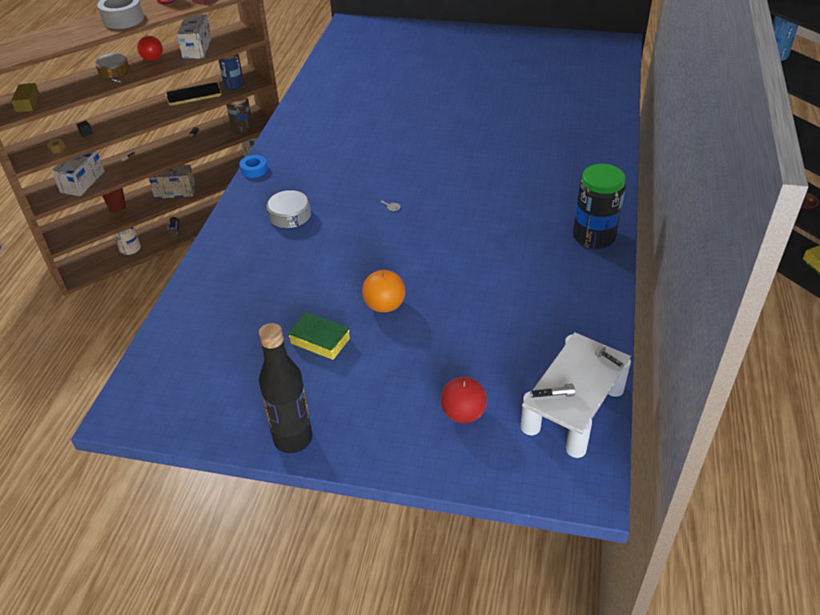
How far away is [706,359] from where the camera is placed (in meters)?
0.92

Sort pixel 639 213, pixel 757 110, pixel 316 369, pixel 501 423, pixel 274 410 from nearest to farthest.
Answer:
1. pixel 757 110
2. pixel 274 410
3. pixel 501 423
4. pixel 316 369
5. pixel 639 213

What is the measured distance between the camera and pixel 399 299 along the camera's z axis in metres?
1.40

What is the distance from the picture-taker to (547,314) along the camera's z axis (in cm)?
141.6

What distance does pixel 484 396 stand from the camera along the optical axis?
1.23 meters

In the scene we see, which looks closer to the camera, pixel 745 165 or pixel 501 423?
pixel 745 165

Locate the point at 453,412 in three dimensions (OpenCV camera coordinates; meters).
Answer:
(0.065, 0.155, 1.218)

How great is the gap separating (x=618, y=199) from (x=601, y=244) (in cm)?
9.9

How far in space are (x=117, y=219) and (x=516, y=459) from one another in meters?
1.72

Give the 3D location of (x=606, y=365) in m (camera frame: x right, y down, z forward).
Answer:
(0.297, 0.088, 1.238)

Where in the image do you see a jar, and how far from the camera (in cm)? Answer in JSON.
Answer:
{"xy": [599, 206], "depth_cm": 146.0}

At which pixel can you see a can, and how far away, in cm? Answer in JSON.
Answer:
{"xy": [288, 209], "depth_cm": 159.2}

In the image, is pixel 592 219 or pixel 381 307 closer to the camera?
pixel 381 307

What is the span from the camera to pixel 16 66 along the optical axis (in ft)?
6.62

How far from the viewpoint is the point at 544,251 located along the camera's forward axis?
1534 millimetres

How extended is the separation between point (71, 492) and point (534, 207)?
1.29 metres

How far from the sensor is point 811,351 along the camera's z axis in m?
2.23

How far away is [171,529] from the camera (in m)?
1.89

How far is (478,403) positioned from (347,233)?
1.709 feet
